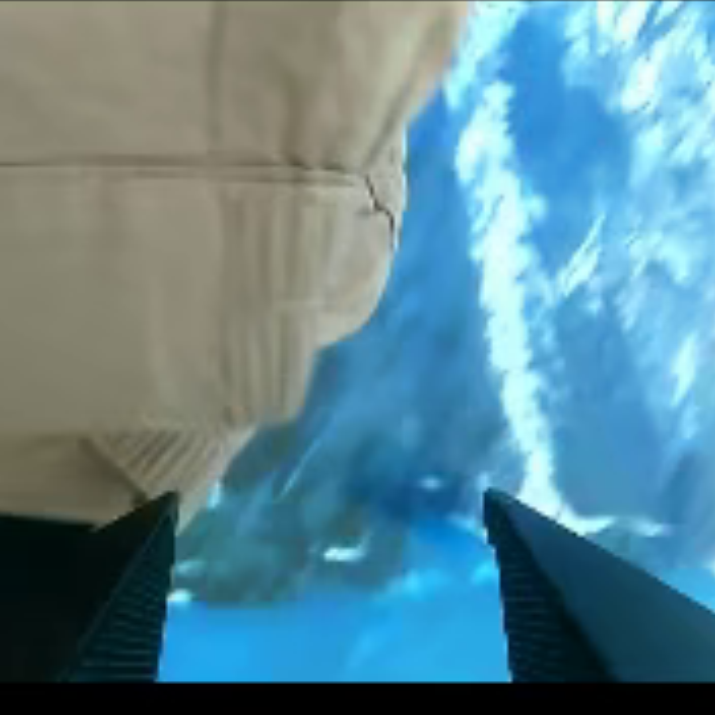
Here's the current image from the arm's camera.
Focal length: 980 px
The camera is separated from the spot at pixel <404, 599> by 365 mm.
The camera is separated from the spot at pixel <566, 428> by 389 mm.
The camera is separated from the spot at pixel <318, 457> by 347 mm.
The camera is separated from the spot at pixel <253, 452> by 337 mm.
